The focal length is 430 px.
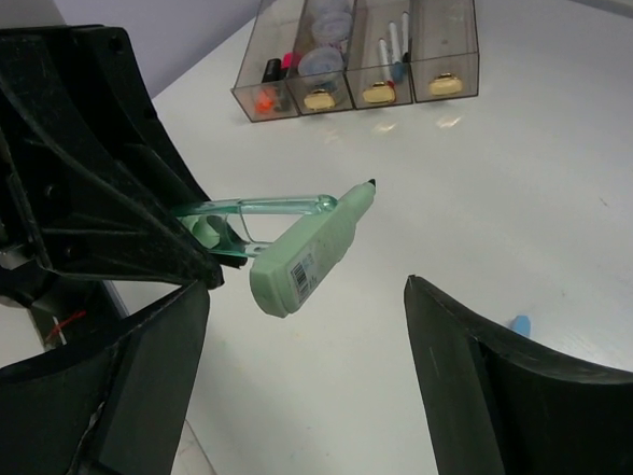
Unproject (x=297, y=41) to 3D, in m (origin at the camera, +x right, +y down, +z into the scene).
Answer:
(-0.026, -0.275, 0.591)

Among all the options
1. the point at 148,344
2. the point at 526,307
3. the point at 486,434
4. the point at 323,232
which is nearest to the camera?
the point at 486,434

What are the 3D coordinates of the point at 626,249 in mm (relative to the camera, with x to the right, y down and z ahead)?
(284, 11, 383)

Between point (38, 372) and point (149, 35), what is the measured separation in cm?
74.5

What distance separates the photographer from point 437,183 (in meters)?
0.476

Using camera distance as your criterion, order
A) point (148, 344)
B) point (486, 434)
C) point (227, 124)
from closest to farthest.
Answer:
point (486, 434) < point (148, 344) < point (227, 124)

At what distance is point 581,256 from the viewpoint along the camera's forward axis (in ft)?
1.286

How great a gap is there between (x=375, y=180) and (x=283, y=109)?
0.178 meters

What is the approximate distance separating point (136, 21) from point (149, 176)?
1.971ft

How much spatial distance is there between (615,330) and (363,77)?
37.4cm

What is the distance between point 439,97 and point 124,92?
42.1 cm

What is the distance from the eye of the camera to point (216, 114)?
65.2 centimetres

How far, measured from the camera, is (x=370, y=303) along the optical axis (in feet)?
1.426

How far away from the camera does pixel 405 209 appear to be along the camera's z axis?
18.63 inches

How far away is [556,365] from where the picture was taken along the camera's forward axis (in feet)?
0.233

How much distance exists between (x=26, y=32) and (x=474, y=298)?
38.3 cm

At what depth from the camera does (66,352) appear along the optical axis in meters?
0.086

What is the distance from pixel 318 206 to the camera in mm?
155

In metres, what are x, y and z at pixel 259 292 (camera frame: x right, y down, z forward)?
(-0.018, 0.017, 0.133)

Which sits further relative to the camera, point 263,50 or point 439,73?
point 263,50

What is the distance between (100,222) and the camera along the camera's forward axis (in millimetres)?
190

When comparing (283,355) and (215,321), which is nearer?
(283,355)

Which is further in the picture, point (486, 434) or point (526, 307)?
point (526, 307)
